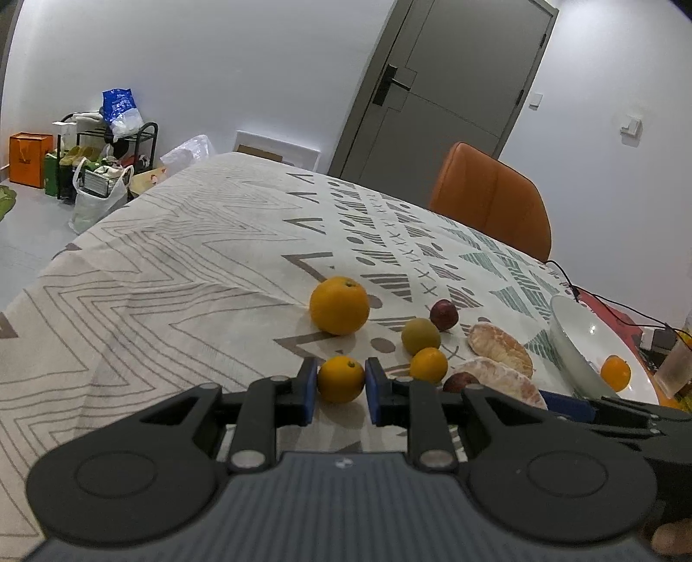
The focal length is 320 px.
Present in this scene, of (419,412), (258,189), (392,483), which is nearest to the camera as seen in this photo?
(392,483)

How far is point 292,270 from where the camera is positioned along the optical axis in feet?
0.782

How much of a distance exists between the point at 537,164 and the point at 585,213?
44.1 centimetres

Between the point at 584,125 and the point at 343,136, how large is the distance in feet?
3.932

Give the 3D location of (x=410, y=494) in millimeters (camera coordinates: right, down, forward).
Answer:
(12, 37, 49)

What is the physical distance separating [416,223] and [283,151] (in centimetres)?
130.7

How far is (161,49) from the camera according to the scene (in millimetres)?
1122

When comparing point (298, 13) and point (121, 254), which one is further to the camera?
point (298, 13)

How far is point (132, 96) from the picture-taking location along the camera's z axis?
1243mm

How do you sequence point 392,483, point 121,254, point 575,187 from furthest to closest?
point 575,187 → point 121,254 → point 392,483

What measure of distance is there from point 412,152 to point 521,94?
78.5 centimetres

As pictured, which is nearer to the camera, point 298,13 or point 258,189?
point 258,189

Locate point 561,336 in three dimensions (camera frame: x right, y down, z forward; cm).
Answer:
(21.1, 4.6, 25.6)

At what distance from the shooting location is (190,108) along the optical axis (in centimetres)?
135.1

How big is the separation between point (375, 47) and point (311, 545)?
174.5cm

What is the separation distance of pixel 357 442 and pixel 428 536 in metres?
0.110

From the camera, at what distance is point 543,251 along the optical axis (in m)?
0.828

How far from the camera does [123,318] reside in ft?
0.480

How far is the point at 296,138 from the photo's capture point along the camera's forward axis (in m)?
1.518

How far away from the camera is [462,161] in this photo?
2.383 ft

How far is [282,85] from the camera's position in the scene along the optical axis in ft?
4.424

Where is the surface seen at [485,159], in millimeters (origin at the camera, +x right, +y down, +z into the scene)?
(400, -364, 789)
